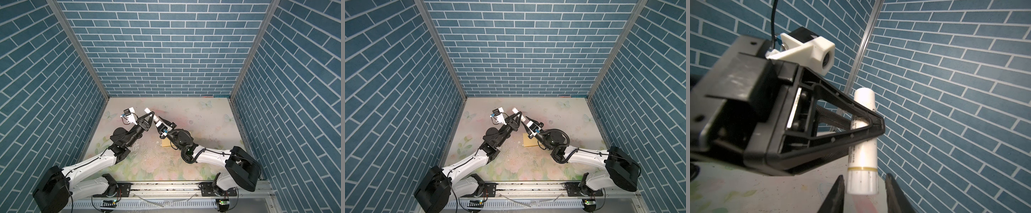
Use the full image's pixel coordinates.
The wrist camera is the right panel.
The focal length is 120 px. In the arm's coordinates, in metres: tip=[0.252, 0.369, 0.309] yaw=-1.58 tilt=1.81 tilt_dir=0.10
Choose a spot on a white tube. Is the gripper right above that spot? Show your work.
White tube: pixel (863, 151)
Going straight down, the gripper lands at: (862, 180)
Gap right in the picture: about -0.007 m
Gap up in the picture: about 0.005 m
Picture right, in the arm's axes = (cos(yaw), sin(yaw)) = (cos(-1.58), sin(-1.58)) = (-0.009, -1.000)
Picture up, in the arm's axes = (-sin(yaw), cos(yaw)) = (1.000, -0.009)
Move = gap right * picture right + gap up * picture up = -0.007 * (-0.009, -1.000) + 0.005 * (1.000, -0.009) = (0.005, 0.007) m
New position = tip + move = (0.252, 0.369) + (0.005, 0.007) = (0.257, 0.376) m
Distance to move = sqrt(0.005^2 + 0.007^2) = 0.009 m
Lined up (within 0.02 m)? 0.009 < 0.02, so yes
